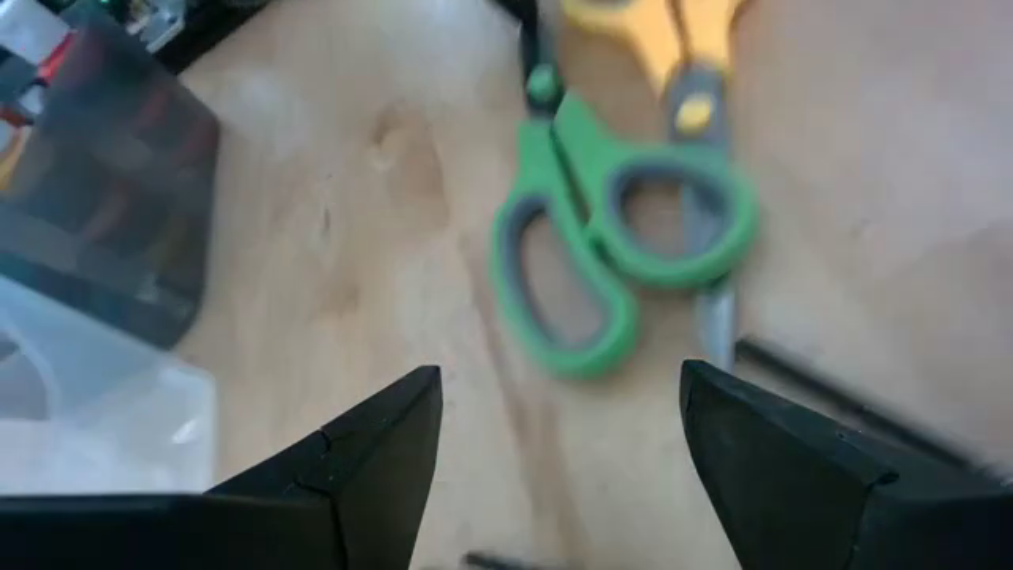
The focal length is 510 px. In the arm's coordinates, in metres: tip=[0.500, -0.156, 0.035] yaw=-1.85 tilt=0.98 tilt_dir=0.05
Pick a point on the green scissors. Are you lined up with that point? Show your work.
Green scissors: pixel (572, 151)
Spot straight below the gripper: (608, 426)
Gap right in the image ~ 0.000 m
Gap up in the image ~ 0.094 m
Image right, in the arm's axes = (cos(yaw), sin(yaw)) = (cos(-1.85), sin(-1.85)) = (-0.276, -0.961)
Image up, in the arm's axes = (-sin(yaw), cos(yaw)) = (0.961, -0.276)
Move = gap right * image right + gap up * image up = 0.000 * (-0.276, -0.961) + 0.094 * (0.961, -0.276) = (0.090, -0.026) m
Goal = tip + move = (0.500, -0.156) + (0.090, -0.026) = (0.590, -0.182) m
Length of the move = sqrt(0.090**2 + (-0.026)**2) = 0.094 m
Lined up (within 0.02 m)? 0.094 >= 0.02, so no
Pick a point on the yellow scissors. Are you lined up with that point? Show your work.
Yellow scissors: pixel (684, 54)
Spot straight below the gripper: (608, 426)
Gap right in the image ~ 0.043 m
Gap up in the image ~ 0.121 m
Image right, in the arm's axes = (cos(yaw), sin(yaw)) = (cos(-1.85), sin(-1.85)) = (-0.276, -0.961)
Image up, in the arm's axes = (-sin(yaw), cos(yaw)) = (0.961, -0.276)
Move = gap right * image right + gap up * image up = 0.043 * (-0.276, -0.961) + 0.121 * (0.961, -0.276) = (0.104, -0.075) m
Goal = tip + move = (0.500, -0.156) + (0.104, -0.075) = (0.604, -0.231) m
Length of the move = sqrt(0.104**2 + (-0.075)**2) = 0.128 m
Lined up (within 0.02 m)? 0.128 >= 0.02, so no
